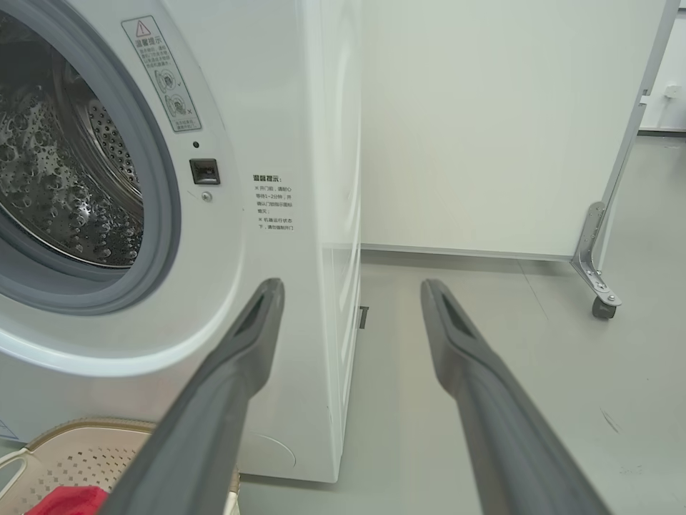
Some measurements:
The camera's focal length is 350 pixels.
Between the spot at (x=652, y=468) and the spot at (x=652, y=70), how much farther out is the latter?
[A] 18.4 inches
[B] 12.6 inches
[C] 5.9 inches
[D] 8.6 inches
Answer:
C
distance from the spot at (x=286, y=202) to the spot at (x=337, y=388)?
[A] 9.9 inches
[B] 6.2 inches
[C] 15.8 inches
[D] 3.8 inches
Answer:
A
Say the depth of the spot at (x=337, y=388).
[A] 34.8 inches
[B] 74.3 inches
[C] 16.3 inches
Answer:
C
